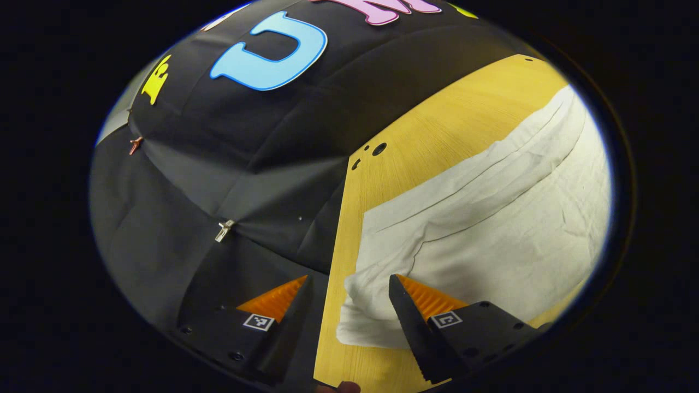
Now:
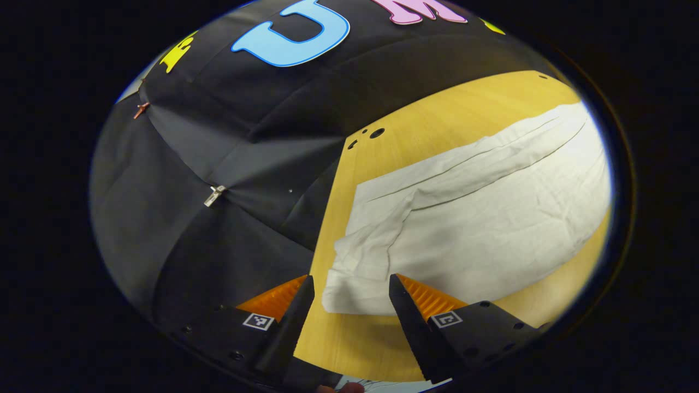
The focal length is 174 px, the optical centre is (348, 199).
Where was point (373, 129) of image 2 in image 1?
[375, 145]
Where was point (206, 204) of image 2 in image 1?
[217, 240]
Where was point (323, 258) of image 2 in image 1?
[335, 293]
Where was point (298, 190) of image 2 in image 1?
[308, 217]
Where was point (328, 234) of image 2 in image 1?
[339, 269]
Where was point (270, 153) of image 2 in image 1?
[273, 182]
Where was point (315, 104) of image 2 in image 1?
[310, 126]
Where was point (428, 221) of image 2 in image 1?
[443, 256]
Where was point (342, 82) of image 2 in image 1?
[332, 99]
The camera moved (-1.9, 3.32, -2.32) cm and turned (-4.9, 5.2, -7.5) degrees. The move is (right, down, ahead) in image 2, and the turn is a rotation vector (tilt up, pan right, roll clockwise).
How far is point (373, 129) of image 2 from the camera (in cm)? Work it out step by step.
In image 1: (375, 145)
Lens distortion: too large to triangulate
Depth ≈ 50.2 cm
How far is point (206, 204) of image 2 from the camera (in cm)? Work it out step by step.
In image 1: (217, 240)
Lens distortion: too large to triangulate
Depth ≈ 43.5 cm
